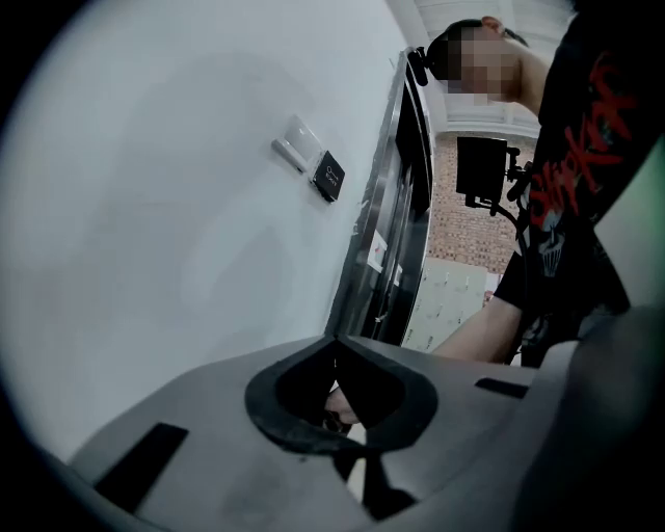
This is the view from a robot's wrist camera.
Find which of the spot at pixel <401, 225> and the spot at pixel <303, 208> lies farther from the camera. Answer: The spot at pixel <401, 225>.
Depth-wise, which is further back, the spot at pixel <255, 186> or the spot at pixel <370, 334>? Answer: The spot at pixel <370, 334>.
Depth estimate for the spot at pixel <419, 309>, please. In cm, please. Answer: 186.5 cm.
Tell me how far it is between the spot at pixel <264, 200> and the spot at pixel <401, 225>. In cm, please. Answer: 133.1 cm.
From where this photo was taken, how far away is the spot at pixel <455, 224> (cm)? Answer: 203.0 cm.
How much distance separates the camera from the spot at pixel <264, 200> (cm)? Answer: 22.5 cm.
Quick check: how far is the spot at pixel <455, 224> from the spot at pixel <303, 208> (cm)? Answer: 265.6 cm.
